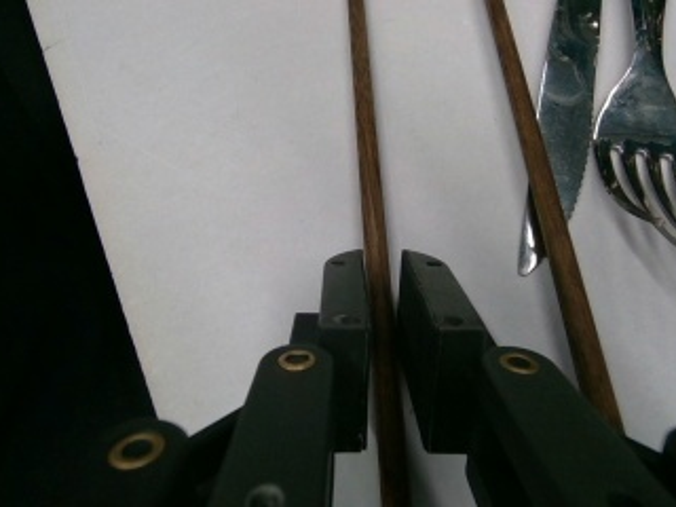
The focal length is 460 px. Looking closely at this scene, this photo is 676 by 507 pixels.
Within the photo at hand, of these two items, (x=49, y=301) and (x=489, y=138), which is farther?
(x=49, y=301)

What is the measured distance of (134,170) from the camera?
134 millimetres

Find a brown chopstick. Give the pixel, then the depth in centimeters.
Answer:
[368,148], 12.9 centimeters

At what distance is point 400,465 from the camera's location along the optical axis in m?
0.09

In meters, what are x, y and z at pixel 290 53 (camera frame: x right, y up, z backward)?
(-0.015, 0.064, -0.148)

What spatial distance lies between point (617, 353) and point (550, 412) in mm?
67

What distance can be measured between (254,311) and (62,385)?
0.13 m

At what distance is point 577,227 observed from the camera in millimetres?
117

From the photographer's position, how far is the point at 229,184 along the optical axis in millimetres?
129

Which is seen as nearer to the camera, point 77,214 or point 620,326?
point 620,326

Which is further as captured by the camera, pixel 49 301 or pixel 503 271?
pixel 49 301

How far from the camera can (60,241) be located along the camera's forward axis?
0.21m

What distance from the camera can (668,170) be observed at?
0.12 meters

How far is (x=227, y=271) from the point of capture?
0.388 ft

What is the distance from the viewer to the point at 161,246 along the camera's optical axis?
0.402ft

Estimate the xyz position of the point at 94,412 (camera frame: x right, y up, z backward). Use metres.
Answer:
(-0.101, -0.066, -0.188)

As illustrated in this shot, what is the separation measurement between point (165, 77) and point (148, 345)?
0.09m

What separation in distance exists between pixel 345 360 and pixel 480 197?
72mm
